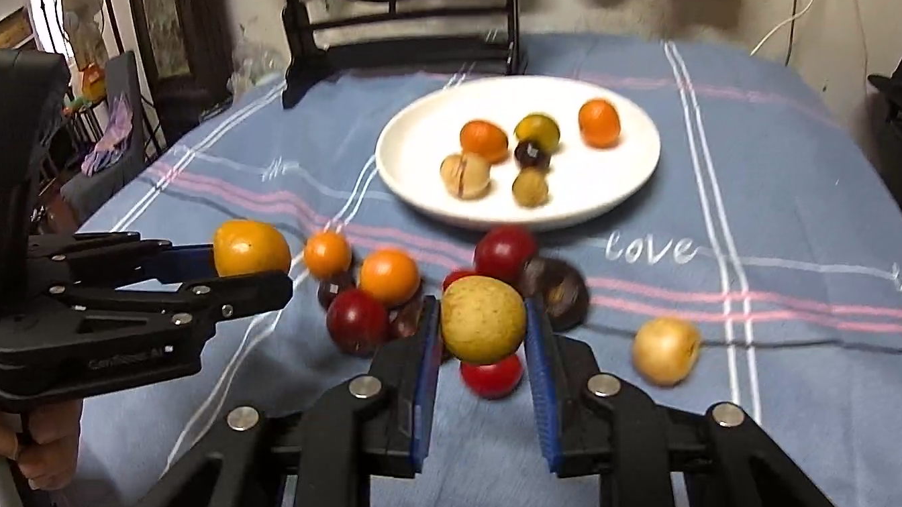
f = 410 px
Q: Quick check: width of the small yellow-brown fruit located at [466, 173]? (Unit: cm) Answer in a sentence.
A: The small yellow-brown fruit located at [466, 173] measures 3.9 cm across.
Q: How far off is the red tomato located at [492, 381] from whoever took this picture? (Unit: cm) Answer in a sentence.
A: The red tomato located at [492, 381] is at a depth of 19.9 cm.
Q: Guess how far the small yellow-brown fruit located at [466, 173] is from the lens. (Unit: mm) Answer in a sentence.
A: The small yellow-brown fruit located at [466, 173] appears at a camera distance of 325 mm.
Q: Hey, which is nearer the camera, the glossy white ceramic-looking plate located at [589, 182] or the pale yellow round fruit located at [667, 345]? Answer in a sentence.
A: For the glossy white ceramic-looking plate located at [589, 182] versus the pale yellow round fruit located at [667, 345], closer to the camera is the pale yellow round fruit.
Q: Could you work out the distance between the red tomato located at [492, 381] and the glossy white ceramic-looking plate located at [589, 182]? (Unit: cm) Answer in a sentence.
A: In the real scene, the red tomato located at [492, 381] and the glossy white ceramic-looking plate located at [589, 182] are separated by 20.4 cm, point to point.
